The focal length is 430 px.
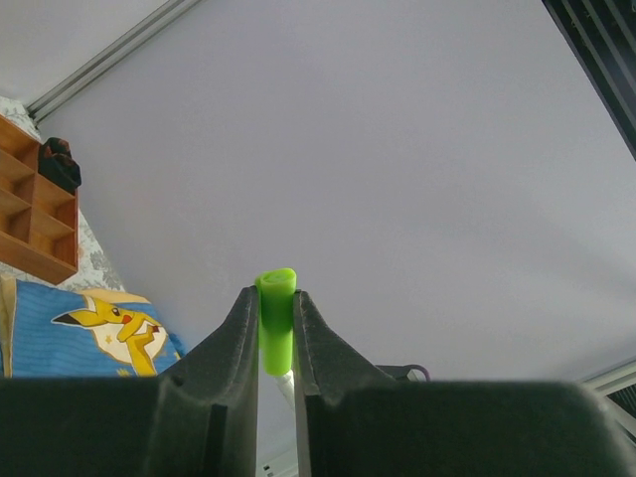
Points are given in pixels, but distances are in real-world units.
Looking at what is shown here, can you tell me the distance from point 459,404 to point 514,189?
2.803 feet

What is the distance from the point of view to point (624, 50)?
235.4cm

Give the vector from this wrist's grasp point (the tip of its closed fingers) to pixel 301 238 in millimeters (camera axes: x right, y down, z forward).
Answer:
(-21, -21, 716)

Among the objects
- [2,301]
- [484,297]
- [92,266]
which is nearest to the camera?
[2,301]

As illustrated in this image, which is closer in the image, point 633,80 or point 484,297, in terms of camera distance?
point 484,297

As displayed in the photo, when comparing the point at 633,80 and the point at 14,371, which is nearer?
the point at 14,371

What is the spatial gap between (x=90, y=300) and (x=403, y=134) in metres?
0.63

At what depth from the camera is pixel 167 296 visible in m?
0.90

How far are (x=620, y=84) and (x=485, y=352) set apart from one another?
2.41 meters

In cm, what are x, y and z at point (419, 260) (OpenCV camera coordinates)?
(19.4, 4.3, 84.0)

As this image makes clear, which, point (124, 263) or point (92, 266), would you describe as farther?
point (124, 263)

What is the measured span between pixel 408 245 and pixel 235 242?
349 millimetres

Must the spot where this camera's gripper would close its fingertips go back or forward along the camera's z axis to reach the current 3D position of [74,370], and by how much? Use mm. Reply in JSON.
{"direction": "forward", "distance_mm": 445}

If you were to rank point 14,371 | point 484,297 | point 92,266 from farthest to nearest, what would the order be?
point 484,297 > point 92,266 > point 14,371

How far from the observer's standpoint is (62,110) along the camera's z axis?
34.75 inches

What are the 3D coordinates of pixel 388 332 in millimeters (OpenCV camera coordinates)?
(137, 186, 858)

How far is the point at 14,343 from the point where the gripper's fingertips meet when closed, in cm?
53.8

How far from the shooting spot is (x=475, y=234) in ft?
2.70

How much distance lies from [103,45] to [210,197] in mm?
378

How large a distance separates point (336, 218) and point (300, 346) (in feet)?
2.50

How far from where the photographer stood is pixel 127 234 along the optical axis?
89.5cm

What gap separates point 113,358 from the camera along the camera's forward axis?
2.284ft

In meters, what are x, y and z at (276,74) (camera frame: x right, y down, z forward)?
(-0.083, -0.325, 0.842)

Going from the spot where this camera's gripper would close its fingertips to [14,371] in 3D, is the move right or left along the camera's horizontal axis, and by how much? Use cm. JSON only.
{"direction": "left", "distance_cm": 36.0}

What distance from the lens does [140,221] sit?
0.89m

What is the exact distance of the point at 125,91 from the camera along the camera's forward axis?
2.859ft

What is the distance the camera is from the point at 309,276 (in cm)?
86.8
